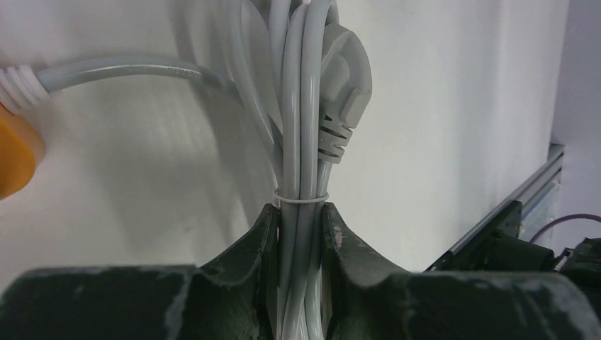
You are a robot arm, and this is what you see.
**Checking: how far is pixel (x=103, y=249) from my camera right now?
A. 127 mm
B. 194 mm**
A

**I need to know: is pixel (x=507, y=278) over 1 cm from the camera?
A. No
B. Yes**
B

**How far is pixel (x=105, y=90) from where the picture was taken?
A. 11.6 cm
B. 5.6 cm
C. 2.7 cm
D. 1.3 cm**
A

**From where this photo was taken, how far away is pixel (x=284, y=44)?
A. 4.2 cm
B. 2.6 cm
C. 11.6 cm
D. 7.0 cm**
C

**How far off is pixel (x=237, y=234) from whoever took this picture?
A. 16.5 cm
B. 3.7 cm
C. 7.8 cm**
A

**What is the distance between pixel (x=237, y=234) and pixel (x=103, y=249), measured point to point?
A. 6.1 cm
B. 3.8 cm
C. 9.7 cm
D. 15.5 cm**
A

